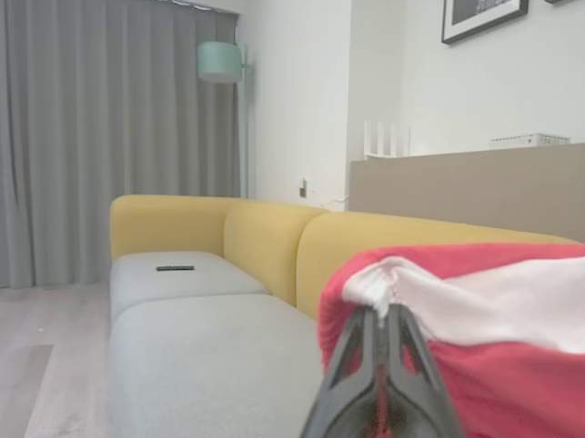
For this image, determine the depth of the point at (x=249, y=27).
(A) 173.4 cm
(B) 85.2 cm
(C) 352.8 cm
C
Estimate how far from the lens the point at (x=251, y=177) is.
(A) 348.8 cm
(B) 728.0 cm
A
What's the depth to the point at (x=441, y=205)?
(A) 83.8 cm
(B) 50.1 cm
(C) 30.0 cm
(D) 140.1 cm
D
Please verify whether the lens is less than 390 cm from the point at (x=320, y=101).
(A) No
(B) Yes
B
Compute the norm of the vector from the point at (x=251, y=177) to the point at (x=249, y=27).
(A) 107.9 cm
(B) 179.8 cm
A
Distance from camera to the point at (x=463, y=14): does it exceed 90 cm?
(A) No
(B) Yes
B
